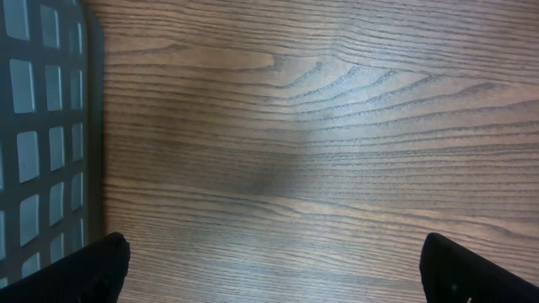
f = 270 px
Q1. Compute the left/right, up/down and forward/back components of the move to the dark grid, in the hand frame. Reply in plain English.
A1. 123 mm left, 58 mm up and 76 mm forward.

